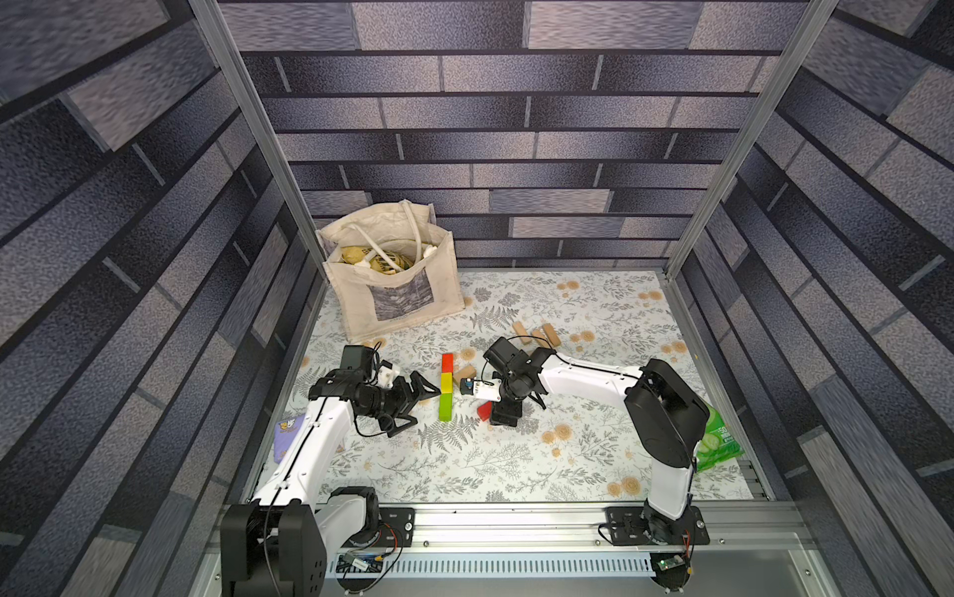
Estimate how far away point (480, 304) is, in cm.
114.5
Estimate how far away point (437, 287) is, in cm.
100.2
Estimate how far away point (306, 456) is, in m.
0.475
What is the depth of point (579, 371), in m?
0.597
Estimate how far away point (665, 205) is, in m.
1.087
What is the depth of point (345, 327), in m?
1.012
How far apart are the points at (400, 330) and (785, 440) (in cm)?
99.1
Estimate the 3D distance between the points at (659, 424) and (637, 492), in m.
0.426
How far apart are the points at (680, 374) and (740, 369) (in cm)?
13.9
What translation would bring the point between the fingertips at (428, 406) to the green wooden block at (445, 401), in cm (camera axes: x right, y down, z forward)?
2.9, 2.0, 11.4
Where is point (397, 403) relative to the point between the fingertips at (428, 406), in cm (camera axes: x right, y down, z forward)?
-4.9, -3.1, -8.6
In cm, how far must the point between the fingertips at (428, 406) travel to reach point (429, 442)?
12.3
